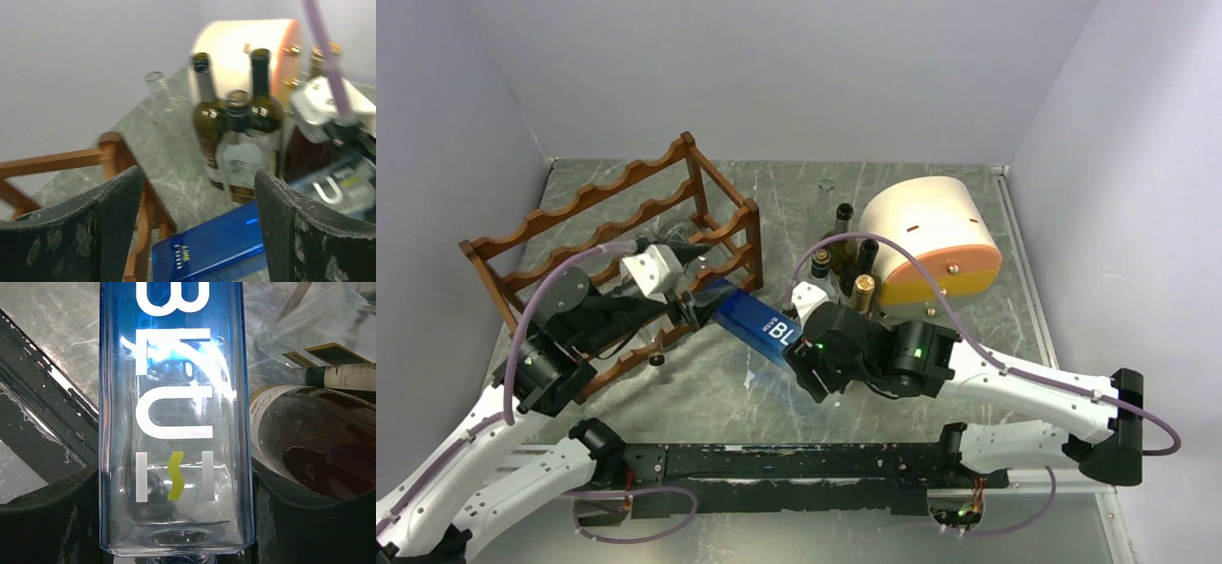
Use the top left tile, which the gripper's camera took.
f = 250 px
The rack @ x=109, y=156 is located 7.0 in from the end effector's fingertips.
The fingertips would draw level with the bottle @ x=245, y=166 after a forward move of 4.7 in.
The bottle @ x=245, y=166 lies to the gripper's right.
